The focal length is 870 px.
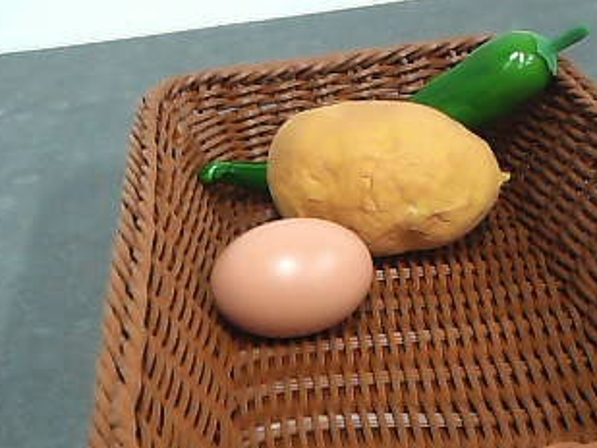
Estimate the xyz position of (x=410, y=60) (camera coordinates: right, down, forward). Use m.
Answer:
(0.054, -0.079, 0.443)

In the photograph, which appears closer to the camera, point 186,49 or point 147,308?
point 147,308

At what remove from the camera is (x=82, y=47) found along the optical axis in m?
0.705

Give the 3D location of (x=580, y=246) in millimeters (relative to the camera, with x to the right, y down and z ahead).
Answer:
(106, 9, 343)

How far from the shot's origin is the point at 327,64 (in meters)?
0.441

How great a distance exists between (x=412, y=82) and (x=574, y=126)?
0.095m

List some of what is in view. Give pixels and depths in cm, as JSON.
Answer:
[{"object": "orange fruit", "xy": [383, 172], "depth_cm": 33.8}]

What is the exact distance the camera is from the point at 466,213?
0.345 meters

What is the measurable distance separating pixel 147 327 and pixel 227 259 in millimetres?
60

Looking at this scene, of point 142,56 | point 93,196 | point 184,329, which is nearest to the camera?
point 184,329

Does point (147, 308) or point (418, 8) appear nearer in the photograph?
point (147, 308)

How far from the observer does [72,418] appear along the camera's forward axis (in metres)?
0.310

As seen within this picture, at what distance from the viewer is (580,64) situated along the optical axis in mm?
582

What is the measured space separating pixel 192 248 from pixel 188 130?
3.95 inches

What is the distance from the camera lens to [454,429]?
11.11 inches

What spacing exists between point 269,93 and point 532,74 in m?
0.124

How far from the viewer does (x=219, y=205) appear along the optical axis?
41.0 cm

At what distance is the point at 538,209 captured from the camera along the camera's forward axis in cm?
38.1
